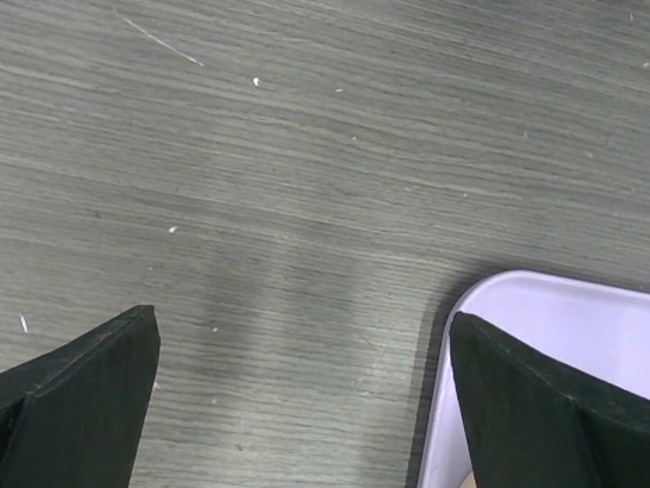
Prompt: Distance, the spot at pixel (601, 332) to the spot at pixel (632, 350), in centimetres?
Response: About 2.0 cm apart.

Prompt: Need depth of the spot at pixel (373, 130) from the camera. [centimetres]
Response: About 24.6 cm from the camera.

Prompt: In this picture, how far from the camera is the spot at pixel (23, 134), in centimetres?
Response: Depth: 21.5 cm.

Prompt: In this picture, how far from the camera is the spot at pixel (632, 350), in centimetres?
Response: The spot at pixel (632, 350) sits about 26.7 cm away.

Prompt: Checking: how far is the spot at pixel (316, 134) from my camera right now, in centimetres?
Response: Its depth is about 24.1 cm.

